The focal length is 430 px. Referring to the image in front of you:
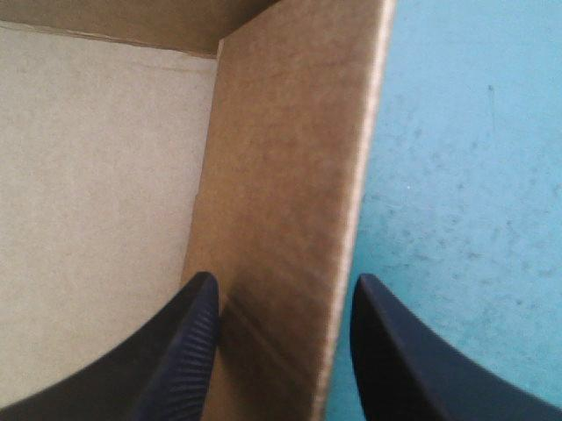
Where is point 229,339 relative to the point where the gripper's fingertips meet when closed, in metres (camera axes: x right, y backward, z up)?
(-0.016, -0.002, -0.011)

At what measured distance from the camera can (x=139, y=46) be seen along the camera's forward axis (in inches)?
7.73

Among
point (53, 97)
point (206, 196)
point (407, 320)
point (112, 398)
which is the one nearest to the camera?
point (112, 398)

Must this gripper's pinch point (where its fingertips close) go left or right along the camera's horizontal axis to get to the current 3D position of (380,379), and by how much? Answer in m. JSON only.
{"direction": "right", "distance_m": 0.020}

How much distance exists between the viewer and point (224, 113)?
0.17m

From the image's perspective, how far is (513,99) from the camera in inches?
7.14

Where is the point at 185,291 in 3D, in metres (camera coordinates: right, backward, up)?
(-0.022, -0.104, -0.024)

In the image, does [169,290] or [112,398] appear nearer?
[112,398]

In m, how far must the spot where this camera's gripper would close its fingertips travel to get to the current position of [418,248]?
0.08

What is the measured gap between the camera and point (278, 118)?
0.383 feet

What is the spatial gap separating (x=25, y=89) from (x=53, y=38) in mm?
27

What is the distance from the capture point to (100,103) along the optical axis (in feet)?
0.65

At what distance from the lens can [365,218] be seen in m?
0.18

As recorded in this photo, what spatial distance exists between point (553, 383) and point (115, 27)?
23.2 centimetres

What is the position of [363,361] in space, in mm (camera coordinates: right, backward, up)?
(20, -106, -42)

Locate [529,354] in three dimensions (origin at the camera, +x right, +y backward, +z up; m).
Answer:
(0.101, -0.178, -0.067)

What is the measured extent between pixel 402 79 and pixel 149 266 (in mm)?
137

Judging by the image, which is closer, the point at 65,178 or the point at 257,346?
the point at 257,346

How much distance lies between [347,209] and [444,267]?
117mm

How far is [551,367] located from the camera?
17.7 cm

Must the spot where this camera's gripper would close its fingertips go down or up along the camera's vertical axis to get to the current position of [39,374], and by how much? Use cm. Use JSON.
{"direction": "down", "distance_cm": 5.1}

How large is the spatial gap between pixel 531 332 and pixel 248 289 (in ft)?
0.42

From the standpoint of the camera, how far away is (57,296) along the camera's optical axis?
197 millimetres

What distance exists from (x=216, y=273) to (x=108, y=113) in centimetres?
9.8

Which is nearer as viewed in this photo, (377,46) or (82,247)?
(377,46)

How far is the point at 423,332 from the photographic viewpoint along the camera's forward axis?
8.8cm

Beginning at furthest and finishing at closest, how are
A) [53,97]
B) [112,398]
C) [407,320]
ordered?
[53,97], [407,320], [112,398]
